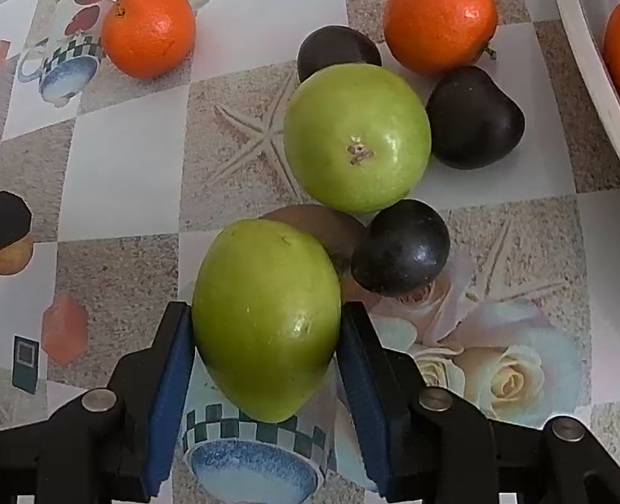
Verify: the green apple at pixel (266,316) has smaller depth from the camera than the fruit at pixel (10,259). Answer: yes
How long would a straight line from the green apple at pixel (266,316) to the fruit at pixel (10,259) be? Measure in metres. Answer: 0.102 m
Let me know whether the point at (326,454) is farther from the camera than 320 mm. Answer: no
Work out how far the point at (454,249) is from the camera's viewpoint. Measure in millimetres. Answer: 129 mm
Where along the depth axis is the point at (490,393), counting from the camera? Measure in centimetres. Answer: 11.8 cm
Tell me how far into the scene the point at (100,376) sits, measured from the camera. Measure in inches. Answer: 6.2 in
